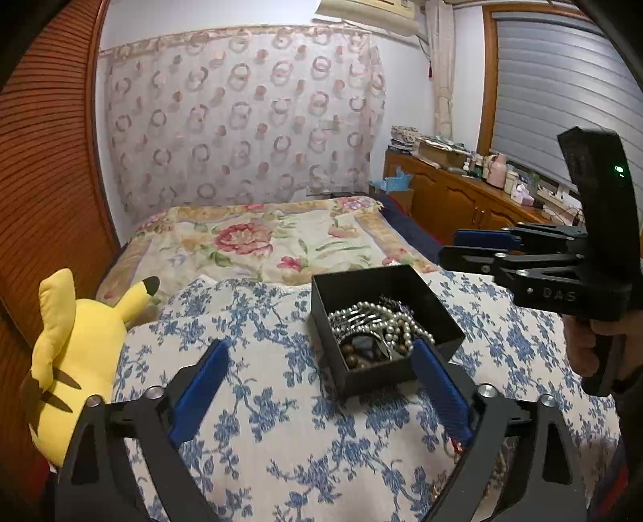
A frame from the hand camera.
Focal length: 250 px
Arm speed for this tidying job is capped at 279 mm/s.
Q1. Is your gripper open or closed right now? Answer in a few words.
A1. It is open.

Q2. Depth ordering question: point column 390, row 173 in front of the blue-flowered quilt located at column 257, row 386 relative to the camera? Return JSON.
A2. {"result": false}

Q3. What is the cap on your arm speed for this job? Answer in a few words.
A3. 279 mm/s

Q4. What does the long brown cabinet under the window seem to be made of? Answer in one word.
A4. Wood

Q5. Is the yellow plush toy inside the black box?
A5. No, the yellow plush toy is lying beside the bed's left edge, outside the box.

